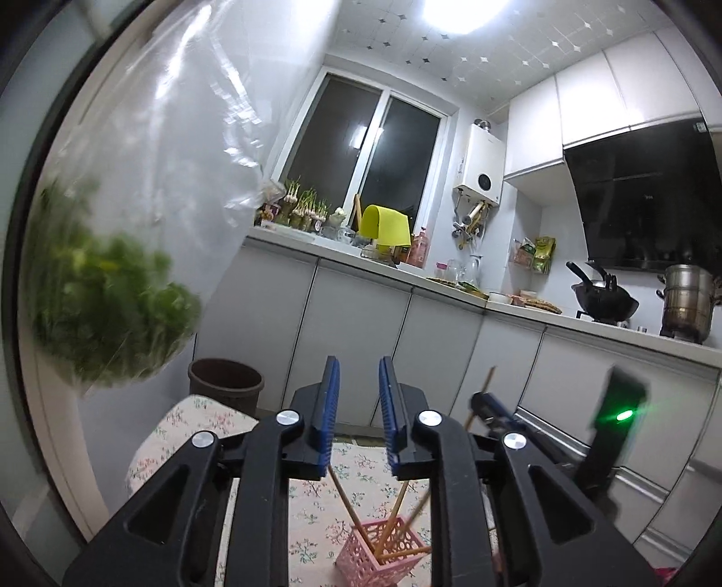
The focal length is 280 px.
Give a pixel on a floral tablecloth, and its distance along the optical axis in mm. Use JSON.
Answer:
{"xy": [316, 497], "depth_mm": 380}

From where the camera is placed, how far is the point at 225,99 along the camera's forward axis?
0.127m

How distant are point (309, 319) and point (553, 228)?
1619 millimetres

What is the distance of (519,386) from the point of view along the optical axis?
0.913 meters

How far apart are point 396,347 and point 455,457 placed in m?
1.110

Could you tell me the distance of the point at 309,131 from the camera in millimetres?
1644

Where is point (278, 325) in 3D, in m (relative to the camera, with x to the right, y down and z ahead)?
(-0.315, 0.114, 1.022)

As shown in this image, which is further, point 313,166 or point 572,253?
point 313,166

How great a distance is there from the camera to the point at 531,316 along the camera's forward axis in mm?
933

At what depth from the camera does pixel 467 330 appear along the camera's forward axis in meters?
1.229

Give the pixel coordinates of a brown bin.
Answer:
(226,384)

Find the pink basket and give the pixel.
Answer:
[381, 553]

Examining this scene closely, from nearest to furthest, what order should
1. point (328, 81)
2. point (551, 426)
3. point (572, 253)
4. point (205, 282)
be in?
point (205, 282)
point (551, 426)
point (572, 253)
point (328, 81)

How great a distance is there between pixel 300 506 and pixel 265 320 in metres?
0.753

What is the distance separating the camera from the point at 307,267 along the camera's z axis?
1.028 m

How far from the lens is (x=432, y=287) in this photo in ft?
3.781

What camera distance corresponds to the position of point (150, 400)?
55.9cm

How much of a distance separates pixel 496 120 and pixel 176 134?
95.08 inches

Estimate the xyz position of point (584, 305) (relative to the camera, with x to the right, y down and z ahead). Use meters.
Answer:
(0.932, 0.041, 0.886)

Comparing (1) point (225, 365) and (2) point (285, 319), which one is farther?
(2) point (285, 319)
